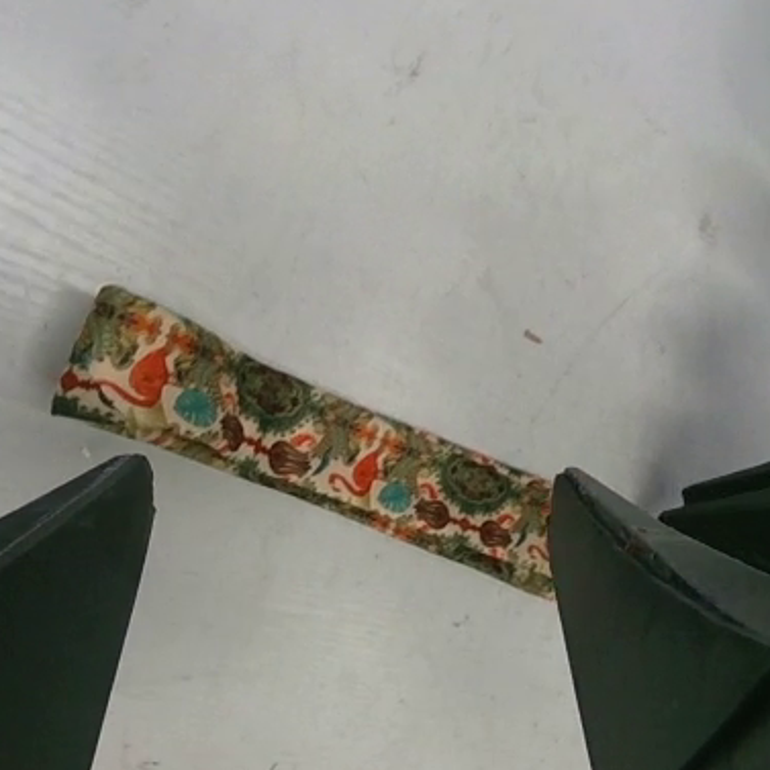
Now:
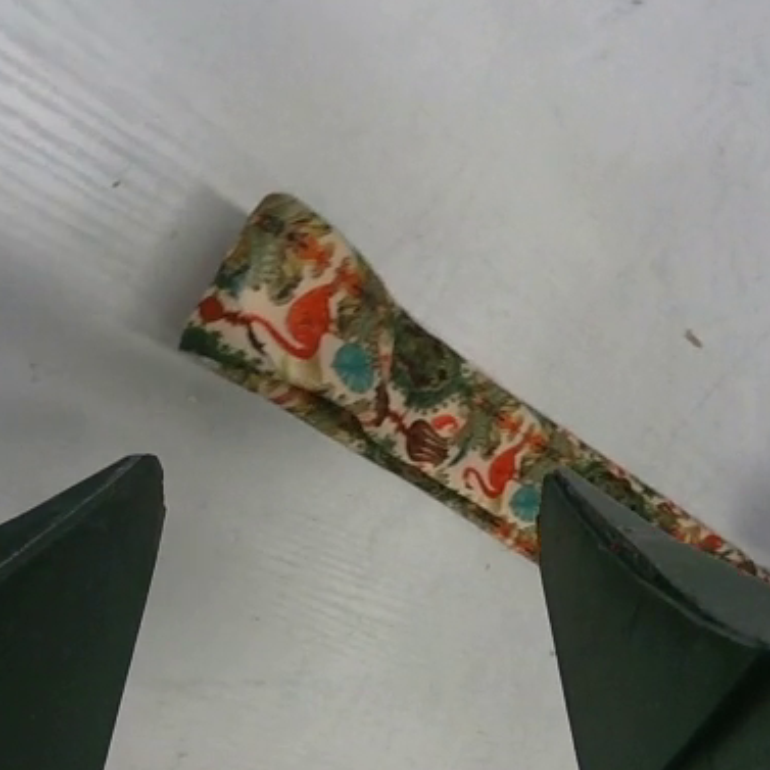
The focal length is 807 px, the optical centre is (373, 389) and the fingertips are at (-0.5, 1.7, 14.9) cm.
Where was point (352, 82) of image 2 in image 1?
[172, 185]
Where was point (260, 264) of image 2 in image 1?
[100, 341]
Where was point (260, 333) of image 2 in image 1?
[108, 393]
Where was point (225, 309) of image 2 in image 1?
[79, 379]
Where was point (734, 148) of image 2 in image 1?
[534, 173]
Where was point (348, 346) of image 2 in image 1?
[187, 391]
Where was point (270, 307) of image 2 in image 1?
[114, 372]
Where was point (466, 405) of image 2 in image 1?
[321, 423]
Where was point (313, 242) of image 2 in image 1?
[142, 317]
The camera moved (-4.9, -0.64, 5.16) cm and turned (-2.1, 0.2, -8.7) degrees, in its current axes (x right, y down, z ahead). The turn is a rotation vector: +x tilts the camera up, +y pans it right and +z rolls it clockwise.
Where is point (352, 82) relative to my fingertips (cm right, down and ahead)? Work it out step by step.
Match in image 1: (172, 185)
Lens distortion: small
Without the rotation = (172, 185) rotated by (2.1, -0.2, 8.7) degrees = (203, 124)
Shift in x = 203 - 352 = -149 px
Pixels from centre = 203 - 373 = -170 px
Depth = (focal length * move right - pixels from centre * move ahead) / shift = (807 * (-4.9) - (-170) * 5.16) / (-149) = (-3954.3 - (-877.2)) / (-149) = -3077.1 / (-149) = 20.7 cm
Right of the camera = (x - centre x) * depth / focal length = (352 - 373) * 20.7 / 807 = -0.5 cm
Down from the camera = (y - centre y) * depth / focal length = (82 - 389) * 20.7 / 807 = -7.9 cm
Offset = (right, down, depth) - fingertips = (-0.5, -7.9, 20.7) - (-0.5, 1.7, 14.9) = (0.0, -9.6, 5.8) cm
Between the fingers? no
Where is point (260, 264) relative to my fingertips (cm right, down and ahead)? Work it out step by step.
Match in image 1: (100, 341)
Lens distortion: small
Without the rotation = (100, 341) rotated by (2.1, -0.2, 8.7) degrees = (109, 270)
Shift in x = 109 - 260 = -151 px
Pixels from centre = 109 - 373 = -264 px
Depth = (focal length * move right - pixels from centre * move ahead) / shift = (807 * (-4.9) - (-264) * 5.16) / (-151) = (-3954.3 - (-1362.24)) / (-151) = -2592.06 / (-151) = 17.2 cm
Right of the camera = (x - centre x) * depth / focal length = (260 - 373) * 17.2 / 807 = -2.4 cm
Down from the camera = (y - centre y) * depth / focal length = (264 - 389) * 17.2 / 807 = -2.7 cm
Offset = (right, down, depth) - fingertips = (-2.4, -2.7, 17.2) - (-0.5, 1.7, 14.9) = (-1.9, -4.4, 2.3) cm
Between the fingers? no
